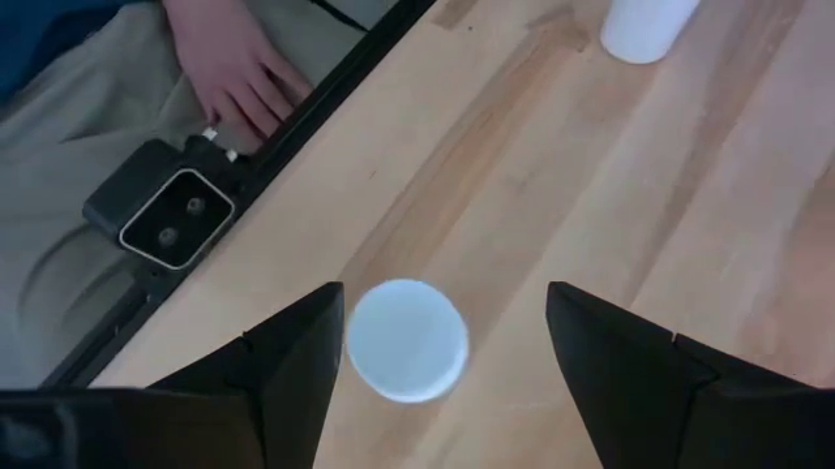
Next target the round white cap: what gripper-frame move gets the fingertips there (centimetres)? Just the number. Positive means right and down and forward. (-1.3, 2.6, 2.4)
